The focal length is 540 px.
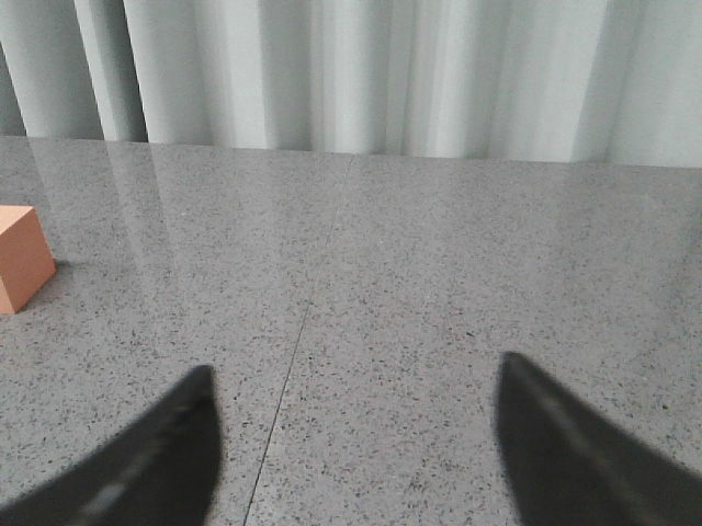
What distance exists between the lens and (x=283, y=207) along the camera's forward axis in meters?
0.57

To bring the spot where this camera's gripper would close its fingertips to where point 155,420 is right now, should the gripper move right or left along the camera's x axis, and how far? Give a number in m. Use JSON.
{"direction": "left", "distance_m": 0.034}

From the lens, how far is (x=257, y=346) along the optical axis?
379 millimetres

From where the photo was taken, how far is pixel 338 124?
0.70 metres

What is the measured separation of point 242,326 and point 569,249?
0.30 metres

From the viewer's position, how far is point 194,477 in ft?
0.31

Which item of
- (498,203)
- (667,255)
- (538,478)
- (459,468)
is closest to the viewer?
(538,478)

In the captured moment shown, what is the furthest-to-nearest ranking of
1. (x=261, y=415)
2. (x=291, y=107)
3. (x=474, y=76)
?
(x=291, y=107)
(x=474, y=76)
(x=261, y=415)

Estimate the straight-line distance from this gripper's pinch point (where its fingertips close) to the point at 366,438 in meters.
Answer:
0.21

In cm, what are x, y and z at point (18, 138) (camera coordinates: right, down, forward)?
(-44.4, -15.1, 73.5)

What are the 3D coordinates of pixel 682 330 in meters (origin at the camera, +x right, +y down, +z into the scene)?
(0.246, 0.059, 0.401)

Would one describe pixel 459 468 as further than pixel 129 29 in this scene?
No

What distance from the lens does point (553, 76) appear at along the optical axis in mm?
651

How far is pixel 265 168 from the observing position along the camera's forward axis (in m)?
0.66

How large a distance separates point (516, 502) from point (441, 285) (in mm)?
347

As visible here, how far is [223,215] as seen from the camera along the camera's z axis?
1.806 ft

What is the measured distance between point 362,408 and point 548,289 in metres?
0.20

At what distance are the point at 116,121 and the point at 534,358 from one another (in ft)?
2.02

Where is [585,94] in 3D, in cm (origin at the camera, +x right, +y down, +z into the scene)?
(28.1, -18.4, 64.4)

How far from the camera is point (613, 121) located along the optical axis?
687 mm

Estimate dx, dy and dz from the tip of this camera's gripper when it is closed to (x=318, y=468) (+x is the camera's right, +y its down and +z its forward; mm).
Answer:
(-19, 87, 179)

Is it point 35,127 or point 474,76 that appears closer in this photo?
point 474,76

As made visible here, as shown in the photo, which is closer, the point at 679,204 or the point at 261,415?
the point at 261,415

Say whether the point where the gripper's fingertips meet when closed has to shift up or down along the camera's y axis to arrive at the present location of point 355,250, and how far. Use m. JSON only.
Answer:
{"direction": "up", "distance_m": 0.032}

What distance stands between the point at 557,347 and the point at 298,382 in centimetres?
18.3

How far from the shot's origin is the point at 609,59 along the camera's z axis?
634 millimetres

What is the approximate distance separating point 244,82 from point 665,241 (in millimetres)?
503
